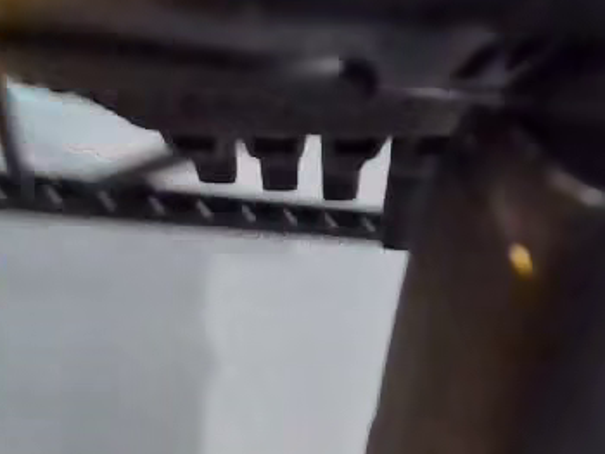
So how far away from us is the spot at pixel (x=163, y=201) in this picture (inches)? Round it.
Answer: Somewhere near 24 in.
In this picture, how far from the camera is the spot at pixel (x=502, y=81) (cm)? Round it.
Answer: About 5 cm from the camera.
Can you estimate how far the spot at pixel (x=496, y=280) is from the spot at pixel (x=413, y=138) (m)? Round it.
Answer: The distance is about 0.03 m.
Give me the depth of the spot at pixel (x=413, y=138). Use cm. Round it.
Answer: It's 7 cm away.
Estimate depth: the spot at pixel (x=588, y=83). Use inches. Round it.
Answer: 2 in, roughly.
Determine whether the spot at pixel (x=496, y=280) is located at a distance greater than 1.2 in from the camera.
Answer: yes
